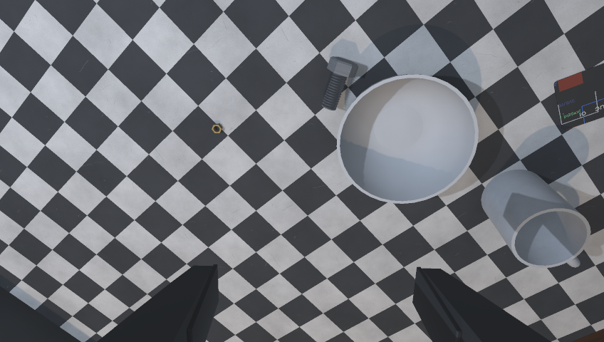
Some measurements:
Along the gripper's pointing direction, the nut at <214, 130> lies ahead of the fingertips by 28 centimetres.
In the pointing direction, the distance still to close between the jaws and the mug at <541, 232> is 23 centimetres.
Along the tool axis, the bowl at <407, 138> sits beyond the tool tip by 26 centimetres.
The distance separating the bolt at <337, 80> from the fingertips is 26 centimetres.
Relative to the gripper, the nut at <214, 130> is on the left.
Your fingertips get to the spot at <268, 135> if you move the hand 4 centimetres to the left, 1 centimetre up and 28 centimetres forward.
